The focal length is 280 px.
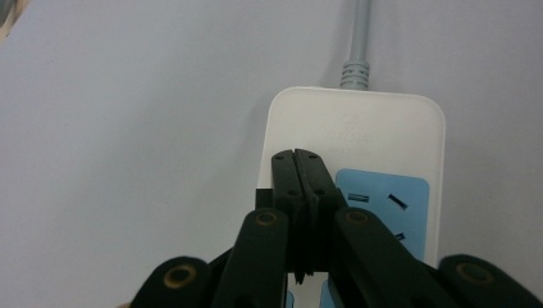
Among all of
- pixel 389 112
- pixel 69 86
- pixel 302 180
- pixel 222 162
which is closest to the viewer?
pixel 302 180

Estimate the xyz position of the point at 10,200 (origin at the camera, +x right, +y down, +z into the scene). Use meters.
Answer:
(-0.165, 0.029, 0.174)

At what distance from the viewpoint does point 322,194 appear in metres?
0.078

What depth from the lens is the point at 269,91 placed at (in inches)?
6.06

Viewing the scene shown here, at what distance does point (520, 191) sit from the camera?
0.126 m

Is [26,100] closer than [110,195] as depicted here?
No

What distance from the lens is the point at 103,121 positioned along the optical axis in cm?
17.1

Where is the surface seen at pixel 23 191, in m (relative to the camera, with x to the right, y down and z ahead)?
(-0.156, 0.024, 0.174)

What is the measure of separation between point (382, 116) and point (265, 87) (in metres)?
0.068

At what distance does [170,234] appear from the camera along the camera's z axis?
0.497ft

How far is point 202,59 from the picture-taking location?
165 millimetres

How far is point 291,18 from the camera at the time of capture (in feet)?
0.520

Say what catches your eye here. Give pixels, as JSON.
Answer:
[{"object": "grey cable", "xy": [355, 37]}]

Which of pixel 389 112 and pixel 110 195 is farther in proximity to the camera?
pixel 110 195

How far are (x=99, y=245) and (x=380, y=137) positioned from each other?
0.529 feet

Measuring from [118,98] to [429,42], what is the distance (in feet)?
0.595

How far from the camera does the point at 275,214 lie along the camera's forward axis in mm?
73

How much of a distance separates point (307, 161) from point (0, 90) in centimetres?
22.5
